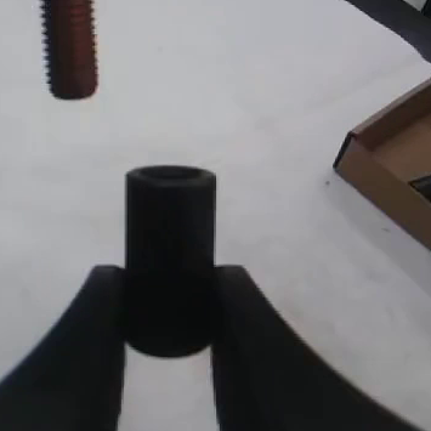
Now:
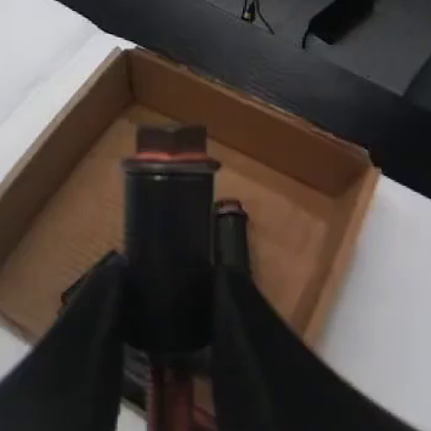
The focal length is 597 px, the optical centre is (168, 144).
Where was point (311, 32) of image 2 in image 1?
out of view
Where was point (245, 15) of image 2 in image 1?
hidden
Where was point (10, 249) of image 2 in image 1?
[369, 152]
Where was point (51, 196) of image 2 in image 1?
[394, 135]
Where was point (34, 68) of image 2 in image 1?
[379, 67]
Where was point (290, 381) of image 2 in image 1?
on the gripper
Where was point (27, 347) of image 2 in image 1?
[375, 207]
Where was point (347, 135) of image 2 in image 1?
out of view
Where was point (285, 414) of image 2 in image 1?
on the gripper
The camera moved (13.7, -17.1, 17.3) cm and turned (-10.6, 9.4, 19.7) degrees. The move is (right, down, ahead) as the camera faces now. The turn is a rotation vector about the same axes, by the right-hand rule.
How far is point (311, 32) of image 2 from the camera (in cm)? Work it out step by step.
Same point in image 1: out of view, so can't triangulate
Estimated depth: about 139.9 cm
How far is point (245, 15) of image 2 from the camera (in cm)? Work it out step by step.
Same point in image 1: hidden, so can't triangulate
Estimated depth: about 143.0 cm
